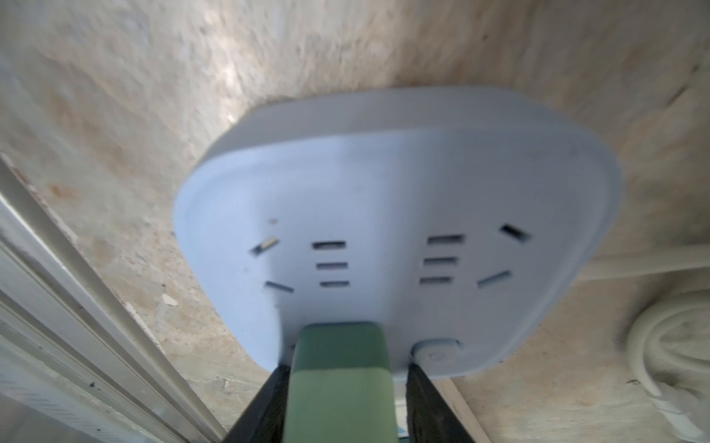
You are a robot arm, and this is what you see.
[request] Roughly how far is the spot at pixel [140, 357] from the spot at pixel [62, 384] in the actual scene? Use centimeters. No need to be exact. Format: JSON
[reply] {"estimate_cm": 8}
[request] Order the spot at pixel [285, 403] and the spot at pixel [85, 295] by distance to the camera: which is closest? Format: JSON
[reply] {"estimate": "spot at pixel [285, 403]"}
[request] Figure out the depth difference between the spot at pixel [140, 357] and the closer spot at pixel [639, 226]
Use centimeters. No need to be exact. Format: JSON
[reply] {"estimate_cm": 6}
